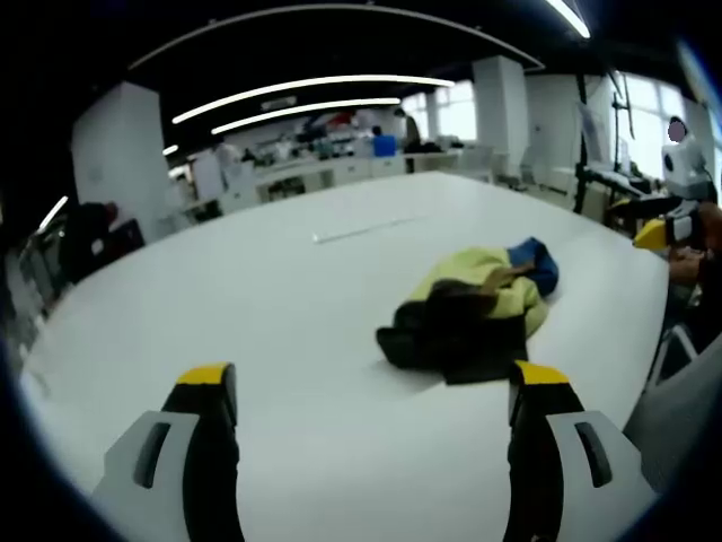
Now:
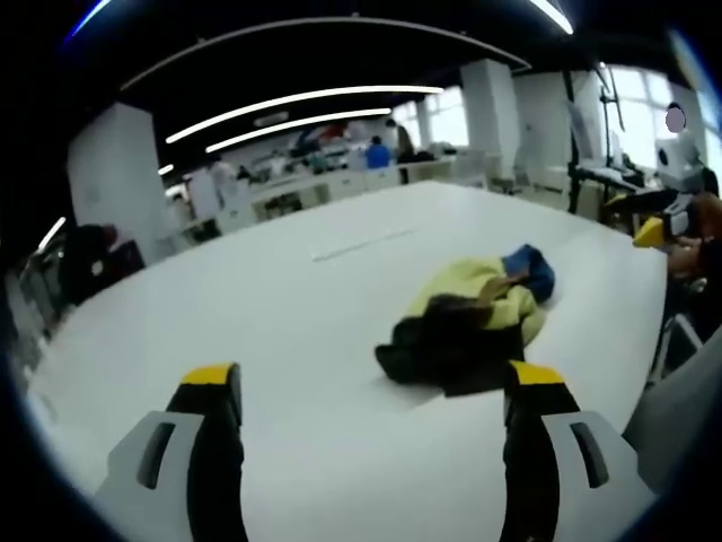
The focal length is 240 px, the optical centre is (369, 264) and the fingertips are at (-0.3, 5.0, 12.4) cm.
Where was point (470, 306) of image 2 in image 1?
[475, 292]
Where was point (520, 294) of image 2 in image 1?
[525, 285]
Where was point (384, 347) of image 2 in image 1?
[385, 329]
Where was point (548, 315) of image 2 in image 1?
[551, 309]
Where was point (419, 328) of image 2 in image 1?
[422, 312]
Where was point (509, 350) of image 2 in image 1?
[512, 341]
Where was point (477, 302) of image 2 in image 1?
[482, 289]
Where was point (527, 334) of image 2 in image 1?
[530, 326]
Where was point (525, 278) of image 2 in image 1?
[530, 270]
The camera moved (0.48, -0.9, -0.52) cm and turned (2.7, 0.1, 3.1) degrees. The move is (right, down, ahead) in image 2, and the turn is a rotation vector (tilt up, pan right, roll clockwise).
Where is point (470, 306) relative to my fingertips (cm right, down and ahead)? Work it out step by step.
Same point in image 1: (475, 292)
Lens distortion: small
With the camera's turn undone = (475, 292) rotated by (-2.7, -0.1, -3.1) degrees = (477, 298)
Disparity in y = 298 − 306 = -8 px, too small to triangulate
Depth by eye ≈ 21.2 cm
Right of the camera ≈ 9.7 cm
Down from the camera ≈ 4.0 cm
From the fingertips = (right, down, depth) − fingertips = (9.7, 4.0, 21.2) − (-0.3, 5.0, 12.4) = (10.0, -1.0, 8.8) cm
Between the fingers? no
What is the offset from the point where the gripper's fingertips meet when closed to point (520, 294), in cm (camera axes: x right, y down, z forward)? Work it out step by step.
Same point in image 1: (525, 285)
Lens distortion: too large to triangulate
Depth by eye ≈ 23.5 cm
Right of the camera ≈ 17.4 cm
Down from the camera ≈ 3.4 cm
From the fingertips = (right, down, depth) − fingertips = (17.4, 3.4, 23.5) − (-0.3, 5.0, 12.4) = (17.7, -1.6, 11.1) cm
Between the fingers? no
